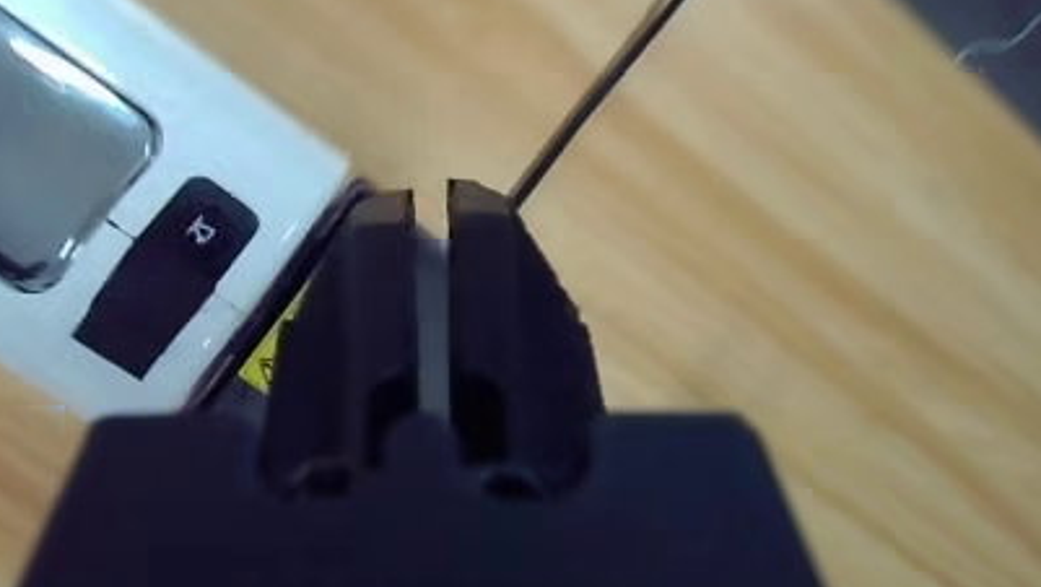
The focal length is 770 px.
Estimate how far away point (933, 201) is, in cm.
47.5
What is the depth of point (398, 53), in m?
0.41
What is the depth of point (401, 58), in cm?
41.1
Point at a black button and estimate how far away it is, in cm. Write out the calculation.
Position in the image: (170, 274)
Edges: (107, 358), (226, 194)
Span in the image = √((226 − 107)² + (358 − 194)²) = 203 px
Actual span ≈ 4.7 cm
Distance from the camera = focal length × actual span / span in the image = 770 × 4.7 / 203 = 17.8 cm
